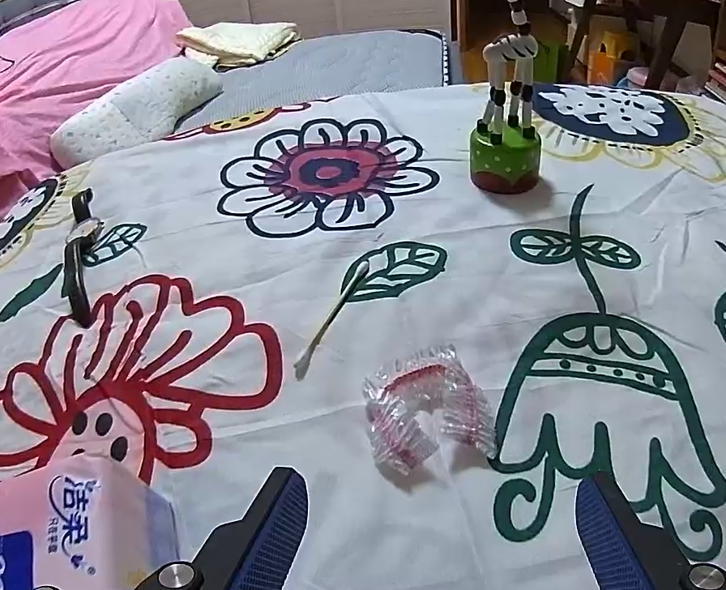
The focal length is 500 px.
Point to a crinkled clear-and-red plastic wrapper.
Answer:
(429, 403)

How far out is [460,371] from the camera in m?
0.184

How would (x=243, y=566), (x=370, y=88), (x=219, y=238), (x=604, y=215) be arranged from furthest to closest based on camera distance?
(x=370, y=88), (x=219, y=238), (x=604, y=215), (x=243, y=566)

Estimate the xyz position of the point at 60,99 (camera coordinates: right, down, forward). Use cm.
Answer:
(-95.1, -61.6, 125.2)

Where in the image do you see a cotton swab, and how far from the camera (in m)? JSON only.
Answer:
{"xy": [329, 319], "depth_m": 0.233}

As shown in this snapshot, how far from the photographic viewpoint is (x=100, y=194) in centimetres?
37.9

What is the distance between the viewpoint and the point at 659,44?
54.03 inches

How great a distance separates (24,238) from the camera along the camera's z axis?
36.1 cm

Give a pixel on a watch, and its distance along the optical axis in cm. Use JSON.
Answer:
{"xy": [78, 254], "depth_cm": 29.0}

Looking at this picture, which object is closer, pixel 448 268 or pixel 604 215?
pixel 448 268

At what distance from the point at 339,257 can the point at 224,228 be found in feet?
0.283

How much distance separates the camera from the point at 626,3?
2.114 metres

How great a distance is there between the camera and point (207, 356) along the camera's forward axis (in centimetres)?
22.6

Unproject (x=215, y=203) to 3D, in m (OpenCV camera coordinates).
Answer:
(-0.102, -0.063, 0.328)

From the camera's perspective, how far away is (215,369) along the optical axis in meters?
0.220

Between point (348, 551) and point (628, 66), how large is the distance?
8.626ft

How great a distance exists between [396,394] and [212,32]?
95.17 inches

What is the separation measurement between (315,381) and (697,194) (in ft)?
0.914

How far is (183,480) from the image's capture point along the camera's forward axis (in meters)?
0.181

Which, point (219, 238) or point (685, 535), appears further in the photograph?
point (219, 238)
